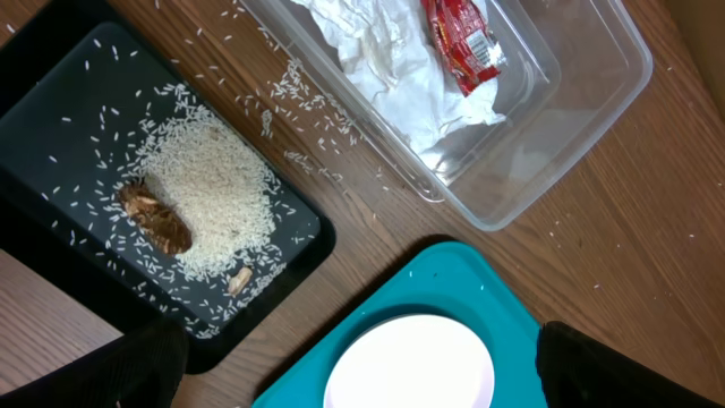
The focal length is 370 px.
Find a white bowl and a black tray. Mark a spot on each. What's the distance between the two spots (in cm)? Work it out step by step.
White bowl: at (416, 364), depth ≈ 39.3 cm
Black tray: at (51, 91), depth ≈ 28.1 cm
Difference across the image ≈ 39.3 cm
Depth difference = 39.3 - 28.1 = 11.2 cm
Straight-line distance = √(difference across the image² + depth difference²) = √(39.3² + 11.2²) = 40.9 cm
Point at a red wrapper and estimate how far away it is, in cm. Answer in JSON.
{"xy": [467, 43], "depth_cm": 31.4}
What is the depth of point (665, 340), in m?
0.47
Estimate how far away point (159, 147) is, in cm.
30.3
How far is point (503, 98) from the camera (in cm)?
35.5
